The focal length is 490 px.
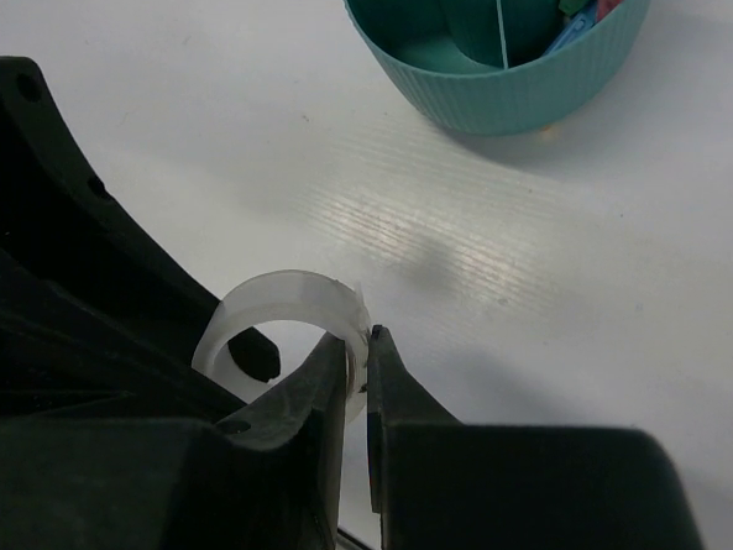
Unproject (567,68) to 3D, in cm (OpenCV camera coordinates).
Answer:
(8.8, -9.0, 20.8)

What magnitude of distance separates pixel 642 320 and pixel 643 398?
4.1 centimetres

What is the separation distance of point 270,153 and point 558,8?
210mm

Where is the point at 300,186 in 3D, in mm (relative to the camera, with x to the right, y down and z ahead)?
(-46, -63, 344)

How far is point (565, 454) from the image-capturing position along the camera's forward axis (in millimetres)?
32

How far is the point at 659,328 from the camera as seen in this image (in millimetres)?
251

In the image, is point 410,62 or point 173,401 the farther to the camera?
point 410,62

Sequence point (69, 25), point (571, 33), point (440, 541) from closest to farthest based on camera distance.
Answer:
point (440, 541)
point (571, 33)
point (69, 25)

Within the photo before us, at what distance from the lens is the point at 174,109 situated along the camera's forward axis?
398mm

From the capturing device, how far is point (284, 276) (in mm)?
143

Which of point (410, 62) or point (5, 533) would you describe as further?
point (410, 62)

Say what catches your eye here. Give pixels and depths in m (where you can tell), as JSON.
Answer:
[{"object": "clear tape ring", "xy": [287, 299]}, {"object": "round teal organiser", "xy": [516, 95], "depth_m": 0.221}]

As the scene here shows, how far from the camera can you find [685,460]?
240 mm

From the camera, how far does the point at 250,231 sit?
356 mm

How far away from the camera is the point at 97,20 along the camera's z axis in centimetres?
44.7

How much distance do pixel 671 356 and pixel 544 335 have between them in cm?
6.4

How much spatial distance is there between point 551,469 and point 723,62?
12.40 inches

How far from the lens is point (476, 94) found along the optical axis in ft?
0.732
